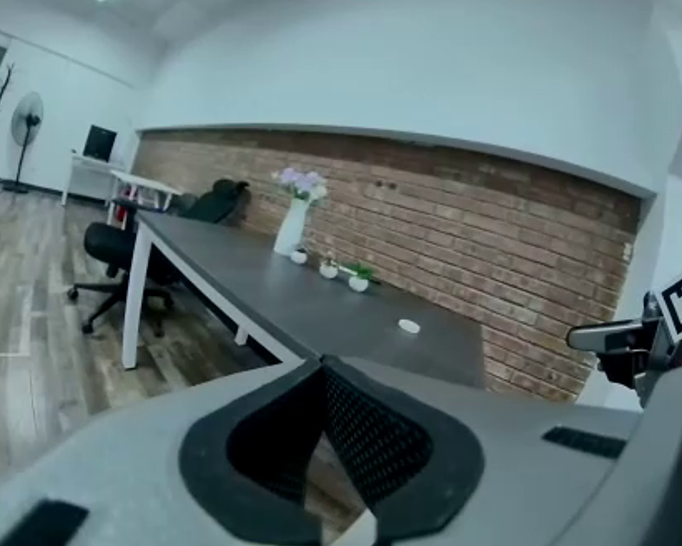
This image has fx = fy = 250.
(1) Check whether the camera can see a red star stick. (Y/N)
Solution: N.
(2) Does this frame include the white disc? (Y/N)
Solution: Y.
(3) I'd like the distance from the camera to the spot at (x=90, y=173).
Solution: 8.5ft.
